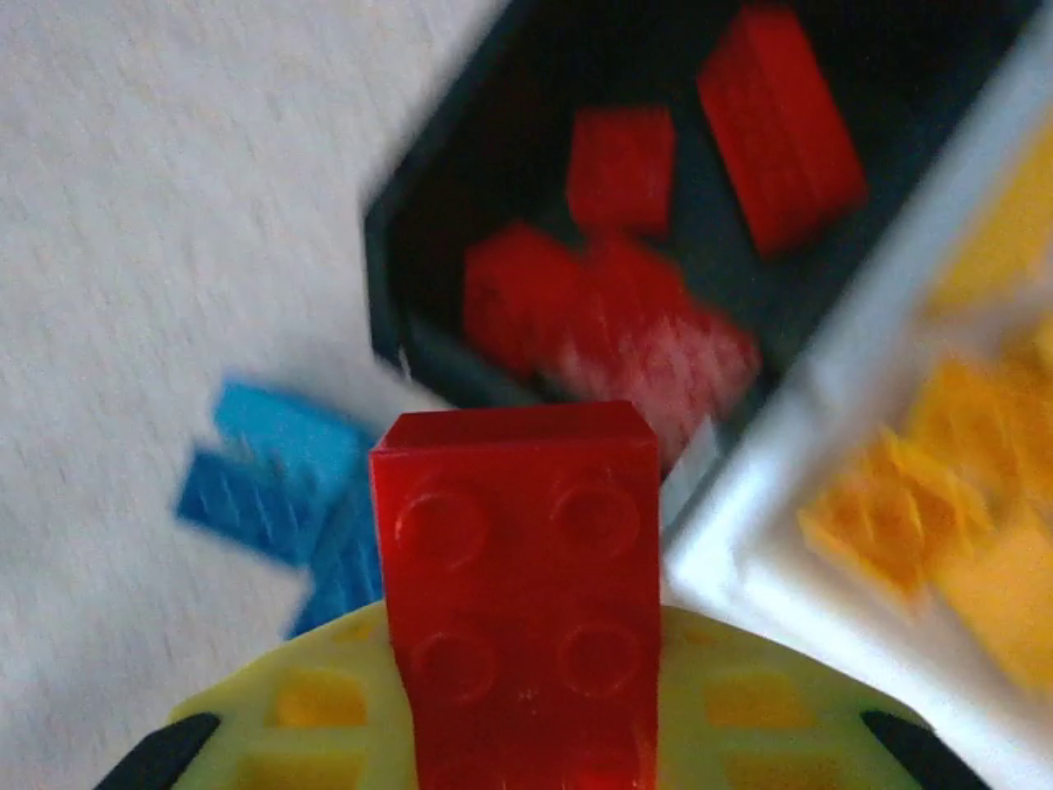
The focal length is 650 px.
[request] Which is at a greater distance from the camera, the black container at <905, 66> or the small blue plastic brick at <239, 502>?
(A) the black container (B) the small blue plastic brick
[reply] B
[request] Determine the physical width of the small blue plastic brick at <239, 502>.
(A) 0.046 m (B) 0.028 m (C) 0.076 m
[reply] B
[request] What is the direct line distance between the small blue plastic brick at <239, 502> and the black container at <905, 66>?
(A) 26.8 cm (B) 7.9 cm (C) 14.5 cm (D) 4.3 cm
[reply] A
